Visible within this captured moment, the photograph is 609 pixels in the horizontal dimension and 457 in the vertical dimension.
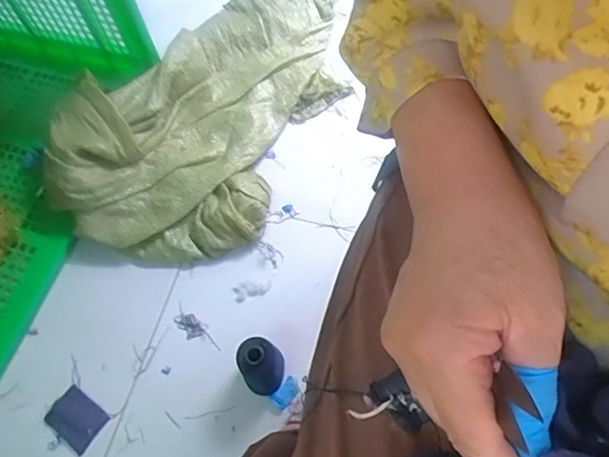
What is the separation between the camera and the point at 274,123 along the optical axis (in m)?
0.964

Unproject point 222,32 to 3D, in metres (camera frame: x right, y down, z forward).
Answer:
(-0.157, -0.376, 1.042)

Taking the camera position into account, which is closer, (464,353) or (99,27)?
(464,353)

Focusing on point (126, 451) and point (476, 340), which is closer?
point (476, 340)

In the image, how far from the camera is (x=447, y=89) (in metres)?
0.252

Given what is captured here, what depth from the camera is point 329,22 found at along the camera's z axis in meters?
1.062

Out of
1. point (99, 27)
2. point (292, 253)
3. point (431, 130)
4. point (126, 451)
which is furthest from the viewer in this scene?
point (99, 27)

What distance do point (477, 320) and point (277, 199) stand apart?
28.17 inches

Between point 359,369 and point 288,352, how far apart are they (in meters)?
0.503

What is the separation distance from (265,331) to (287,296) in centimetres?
6.4

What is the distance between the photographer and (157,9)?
4.027 feet

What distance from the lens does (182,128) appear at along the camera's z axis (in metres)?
0.960

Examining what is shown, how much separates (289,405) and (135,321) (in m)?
0.275

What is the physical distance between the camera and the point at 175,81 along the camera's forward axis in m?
0.966

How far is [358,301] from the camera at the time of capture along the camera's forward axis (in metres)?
0.341

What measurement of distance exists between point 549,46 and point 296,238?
0.713 m

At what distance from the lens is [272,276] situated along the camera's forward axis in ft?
2.807

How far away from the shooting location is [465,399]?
0.662ft

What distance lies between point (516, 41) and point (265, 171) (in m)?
0.771

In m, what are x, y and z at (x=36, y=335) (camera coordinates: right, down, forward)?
(-0.408, 0.163, 0.837)

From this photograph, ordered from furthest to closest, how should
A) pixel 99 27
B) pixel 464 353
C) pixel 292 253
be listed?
pixel 99 27 > pixel 292 253 > pixel 464 353

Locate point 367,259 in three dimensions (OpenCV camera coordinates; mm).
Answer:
(42, 21, 358)

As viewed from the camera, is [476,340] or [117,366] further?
[117,366]
